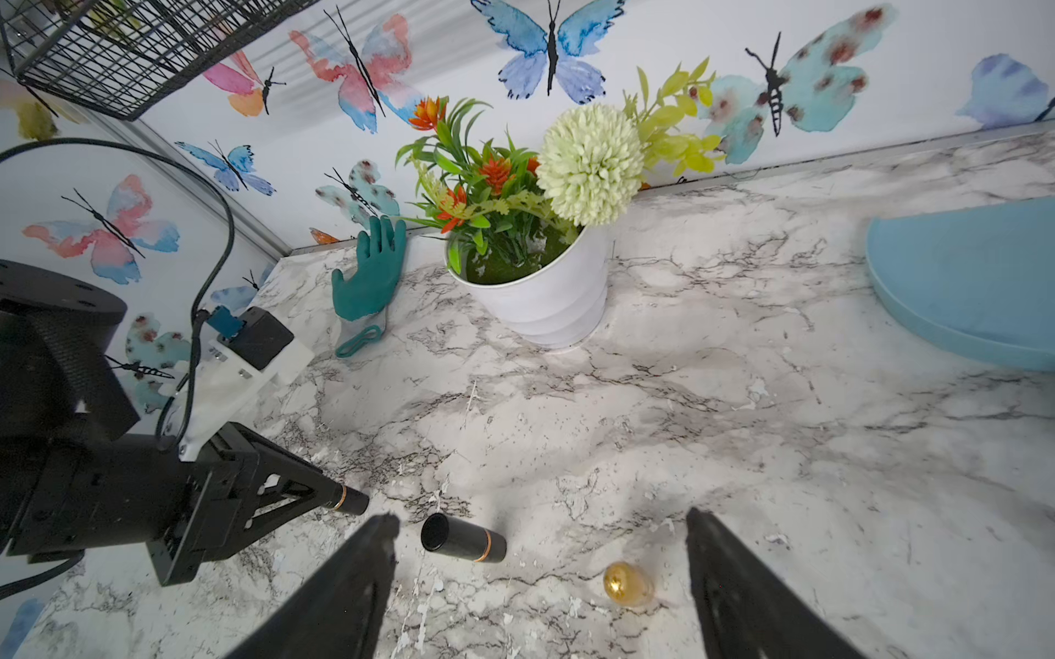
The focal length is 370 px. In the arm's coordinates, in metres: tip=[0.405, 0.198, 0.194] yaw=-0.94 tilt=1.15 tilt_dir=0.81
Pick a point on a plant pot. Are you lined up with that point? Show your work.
Plant pot: pixel (551, 305)
Going straight down, the gripper lands at: (616, 582)
Offset right in the picture ~ -0.024 m
Offset up in the picture ~ 0.162 m
Picture right, in the arm's axes = (cos(yaw), sin(yaw)) = (cos(-0.94), sin(-0.94)) = (0.590, -0.808)
Picture up, in the arm's axes = (-sin(yaw), cos(yaw)) = (0.808, 0.590)
Move = offset right * picture right + offset up * picture up = -0.024 * (0.590, -0.808) + 0.162 * (0.808, 0.590) = (0.117, 0.115) m
New position = tip + move = (0.405, 0.198) + (0.117, 0.115) = (0.522, 0.313) m
Length of the move = sqrt(0.117**2 + 0.115**2) = 0.164 m
Lined up (within 0.02 m)? 0.164 >= 0.02, so no
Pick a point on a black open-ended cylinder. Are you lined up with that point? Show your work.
Black open-ended cylinder: pixel (456, 539)
Going straight down, the gripper lands at: (616, 582)
Offset right in the picture ~ -0.095 m
Offset up in the picture ~ 0.023 m
Picture right, in the arm's axes = (cos(yaw), sin(yaw)) = (cos(-0.94), sin(-0.94)) = (0.590, -0.808)
Picture up, in the arm's axes = (-sin(yaw), cos(yaw)) = (0.808, 0.590)
Move = offset right * picture right + offset up * picture up = -0.095 * (0.590, -0.808) + 0.023 * (0.808, 0.590) = (-0.037, 0.090) m
New position = tip + move = (0.405, 0.198) + (-0.037, 0.090) = (0.368, 0.288) m
Length of the move = sqrt((-0.037)**2 + 0.090**2) = 0.097 m
Lined up (within 0.02 m)? 0.097 >= 0.02, so no
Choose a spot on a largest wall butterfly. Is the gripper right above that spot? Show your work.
Largest wall butterfly: pixel (554, 49)
Going straight down, the gripper lands at: (616, 582)
Offset right in the picture ~ 0.010 m, after correcting for the viewing angle (in raw pixels, the point is left of the landing spot)
Offset up in the picture ~ 0.393 m
Picture right, in the arm's axes = (cos(yaw), sin(yaw)) = (cos(-0.94), sin(-0.94)) = (0.590, -0.808)
Picture up, in the arm's axes = (-sin(yaw), cos(yaw)) = (0.808, 0.590)
Move = offset right * picture right + offset up * picture up = 0.010 * (0.590, -0.808) + 0.393 * (0.808, 0.590) = (0.323, 0.224) m
New position = tip + move = (0.405, 0.198) + (0.323, 0.224) = (0.728, 0.422) m
Length of the move = sqrt(0.323**2 + 0.224**2) = 0.393 m
Lined up (within 0.02 m)? 0.393 >= 0.02, so no
